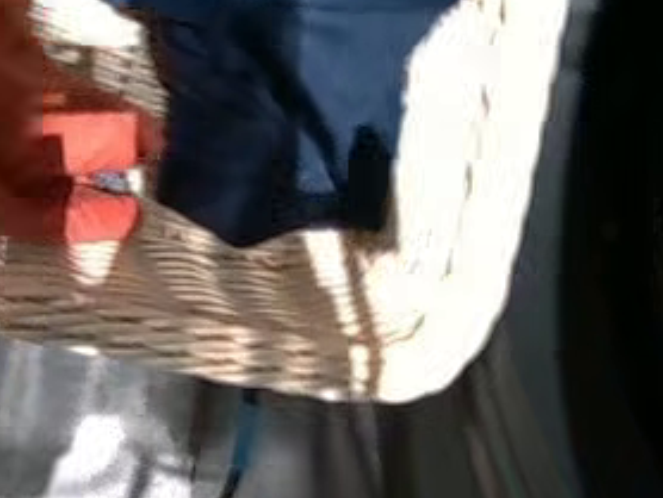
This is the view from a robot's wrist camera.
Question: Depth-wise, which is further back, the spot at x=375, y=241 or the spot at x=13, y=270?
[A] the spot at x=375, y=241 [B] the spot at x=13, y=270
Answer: [A] the spot at x=375, y=241

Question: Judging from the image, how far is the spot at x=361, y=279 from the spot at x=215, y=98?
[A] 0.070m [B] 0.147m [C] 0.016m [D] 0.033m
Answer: [A] 0.070m

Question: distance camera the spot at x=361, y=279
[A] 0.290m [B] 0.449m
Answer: [A] 0.290m

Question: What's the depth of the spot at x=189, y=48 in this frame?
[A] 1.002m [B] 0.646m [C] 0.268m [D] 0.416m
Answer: [C] 0.268m

